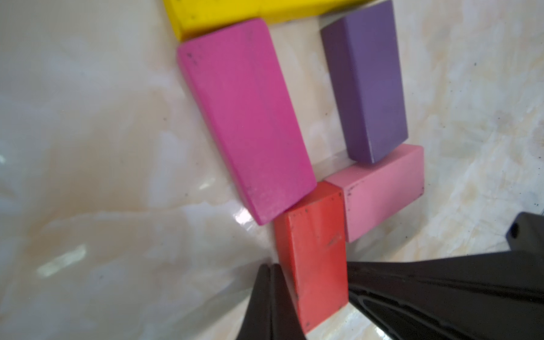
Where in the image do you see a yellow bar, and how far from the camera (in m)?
(266, 2), 0.059 m

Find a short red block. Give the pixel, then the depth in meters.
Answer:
(313, 260), 0.087 meters

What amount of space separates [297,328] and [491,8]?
0.748 feet

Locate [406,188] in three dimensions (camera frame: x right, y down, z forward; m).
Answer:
(0.072, 0.009, 0.111)

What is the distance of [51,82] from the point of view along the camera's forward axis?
53mm

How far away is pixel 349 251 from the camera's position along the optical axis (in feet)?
0.405

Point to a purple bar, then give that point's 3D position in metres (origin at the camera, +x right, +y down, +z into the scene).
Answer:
(370, 81), at (0.041, -0.035, 0.085)

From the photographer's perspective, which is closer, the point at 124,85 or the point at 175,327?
the point at 124,85

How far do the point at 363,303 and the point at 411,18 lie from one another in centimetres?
14.5

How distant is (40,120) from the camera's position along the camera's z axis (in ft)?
0.177

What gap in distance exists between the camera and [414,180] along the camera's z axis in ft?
0.369

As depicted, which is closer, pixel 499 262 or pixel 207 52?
pixel 207 52

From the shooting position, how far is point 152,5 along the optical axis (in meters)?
0.059

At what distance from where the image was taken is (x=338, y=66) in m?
0.086

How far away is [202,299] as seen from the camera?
8.7 cm

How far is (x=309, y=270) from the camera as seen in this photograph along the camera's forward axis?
8.7 centimetres

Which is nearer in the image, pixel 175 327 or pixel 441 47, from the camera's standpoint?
pixel 175 327

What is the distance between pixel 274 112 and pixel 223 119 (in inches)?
0.68

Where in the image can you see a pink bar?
[383,194]

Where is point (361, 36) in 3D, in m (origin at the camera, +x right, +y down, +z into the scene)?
(0.035, -0.049, 0.078)

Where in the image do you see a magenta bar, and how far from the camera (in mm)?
[247, 122], 64 mm

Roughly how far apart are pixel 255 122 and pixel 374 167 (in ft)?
0.219
